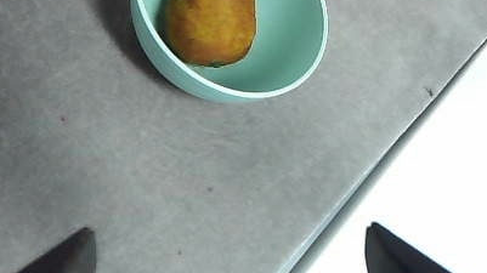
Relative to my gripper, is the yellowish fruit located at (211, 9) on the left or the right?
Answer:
The lateral correction needed for the yellowish fruit located at (211, 9) is to the left.
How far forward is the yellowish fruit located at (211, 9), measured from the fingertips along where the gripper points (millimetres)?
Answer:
In the pointing direction, the distance still to close between the jaws and the yellowish fruit located at (211, 9) is 208 mm.
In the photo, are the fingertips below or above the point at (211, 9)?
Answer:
The fingertips appear below the point at (211, 9) in the photo.
